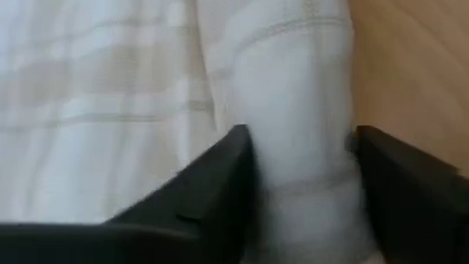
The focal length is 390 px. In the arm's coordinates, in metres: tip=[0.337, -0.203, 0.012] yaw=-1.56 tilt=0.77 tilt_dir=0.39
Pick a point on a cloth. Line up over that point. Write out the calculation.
Cloth: at (116, 14)
Spot straight below the gripper: (305, 150)
Error right in the picture ≈ -0.080 m
Error up in the picture ≈ 0.063 m
Picture right, in the arm's axes = (cos(yaw), sin(yaw)) = (cos(-1.56), sin(-1.56)) = (0.011, -1.000)
Picture up, in the arm's axes = (-sin(yaw), cos(yaw)) = (1.000, 0.011)
Move = error right × picture right + error up × picture up = -0.080 × (0.011, -1.000) + 0.063 × (1.000, 0.011) = (0.062, 0.081) m
Target = tip + move = (0.337, -0.203) + (0.062, 0.081) = (0.399, -0.122) m
Length of the move = √(0.062² + 0.081²) = 0.102 m
Lined up before the move (within 0.02 m)? 0.102 ≥ 0.02, so no
